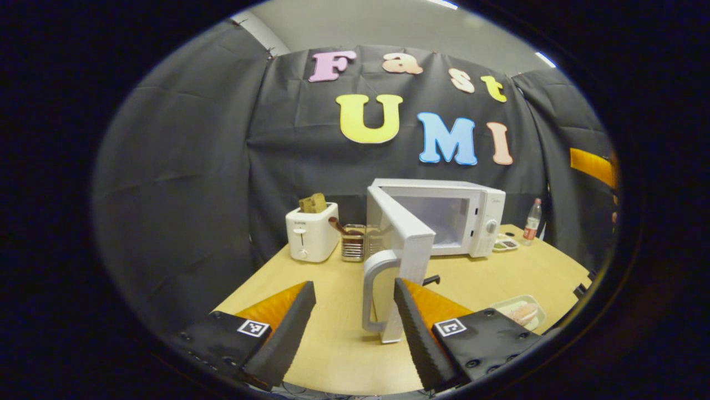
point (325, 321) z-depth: 284 mm.
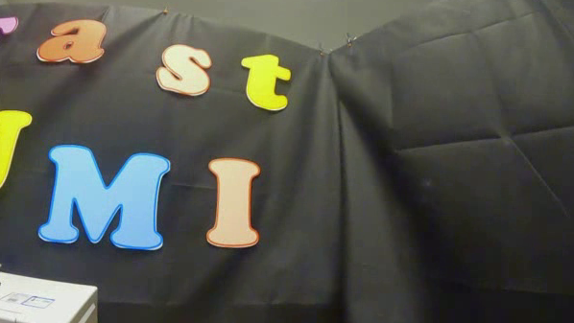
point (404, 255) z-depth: 748 mm.
